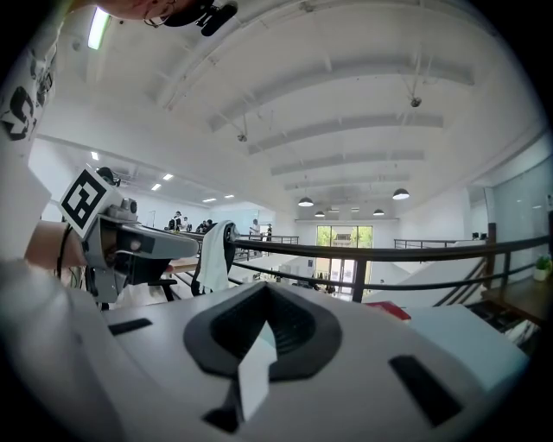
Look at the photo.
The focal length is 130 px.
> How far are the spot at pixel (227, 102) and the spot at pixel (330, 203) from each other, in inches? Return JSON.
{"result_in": 220.3}
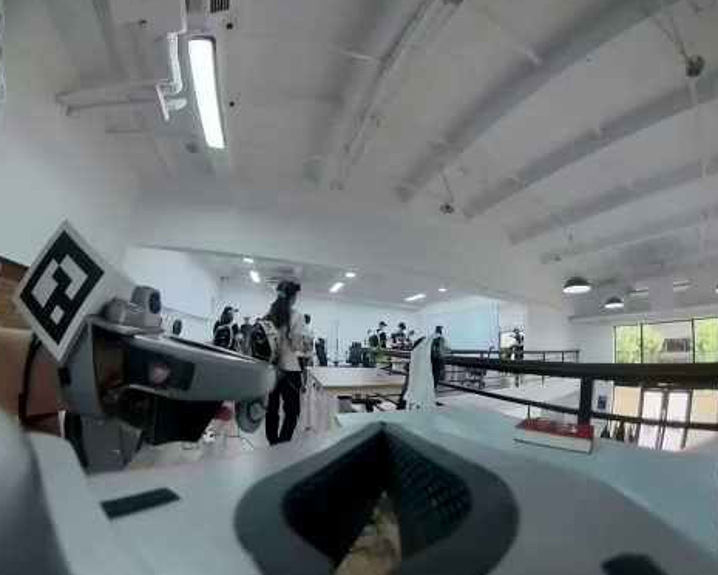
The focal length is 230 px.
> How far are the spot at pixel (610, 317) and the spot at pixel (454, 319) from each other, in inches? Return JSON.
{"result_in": 152.9}
